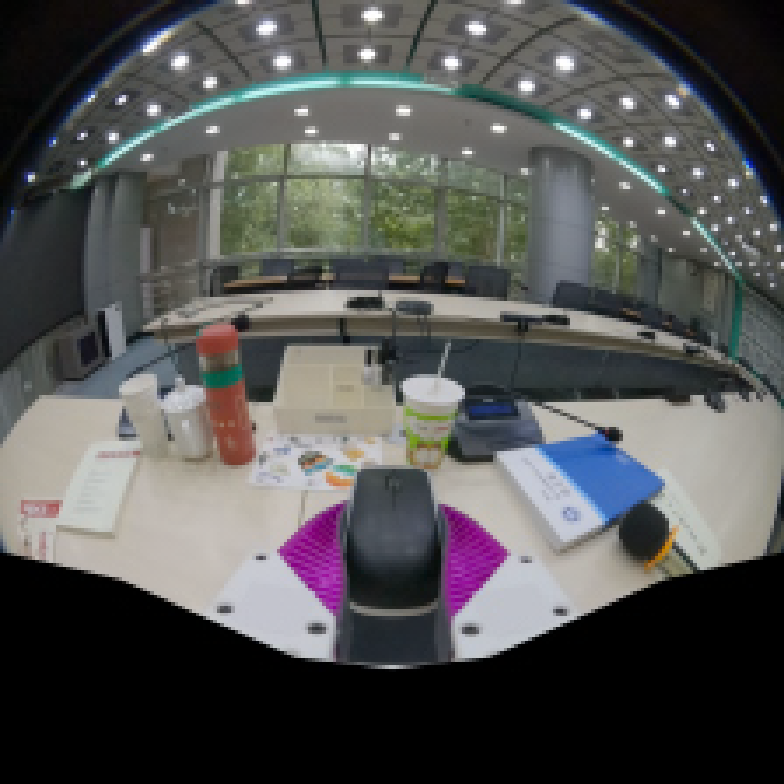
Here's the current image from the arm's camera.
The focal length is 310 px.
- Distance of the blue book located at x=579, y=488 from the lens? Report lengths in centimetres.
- roughly 39.4 centimeters
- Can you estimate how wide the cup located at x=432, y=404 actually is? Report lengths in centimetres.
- roughly 6.9 centimeters
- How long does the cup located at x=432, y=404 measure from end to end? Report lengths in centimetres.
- roughly 13.6 centimeters
